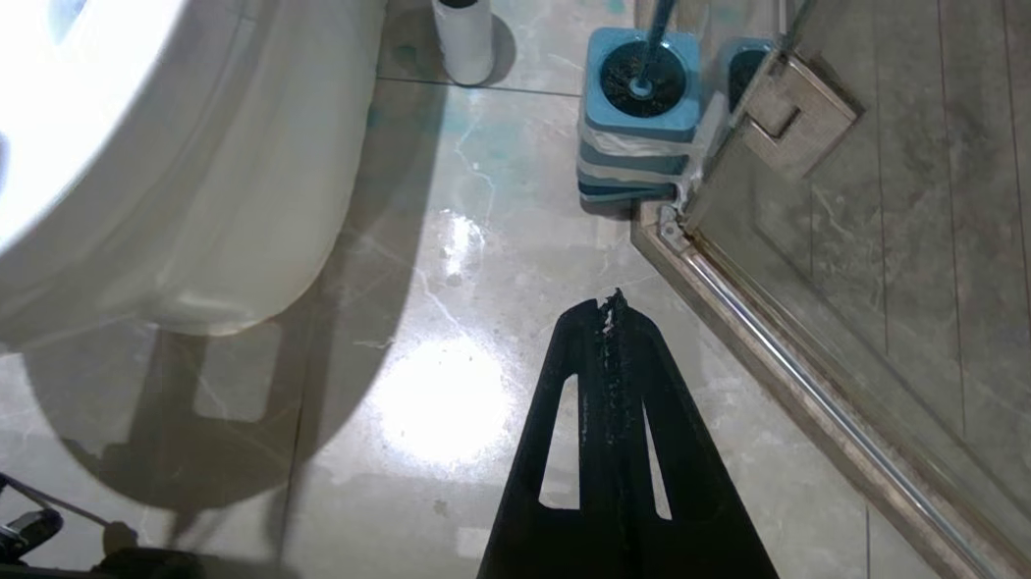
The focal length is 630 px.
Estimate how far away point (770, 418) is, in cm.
61.8
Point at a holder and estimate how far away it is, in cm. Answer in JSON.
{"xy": [634, 125], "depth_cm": 53.2}
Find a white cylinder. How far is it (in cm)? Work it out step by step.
Position in the image: (461, 39)
Edge pixels: (440, 43), (492, 42)
Size in the image = √((492 - 440)² + (43 - 42)²) = 52 px
True size ≈ 5.5 cm
Distance from the camera = focal length · true size / size in the image = 630 · 5.5 / 52 = 66.6 cm
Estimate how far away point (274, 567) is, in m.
0.596
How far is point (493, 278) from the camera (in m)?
0.664
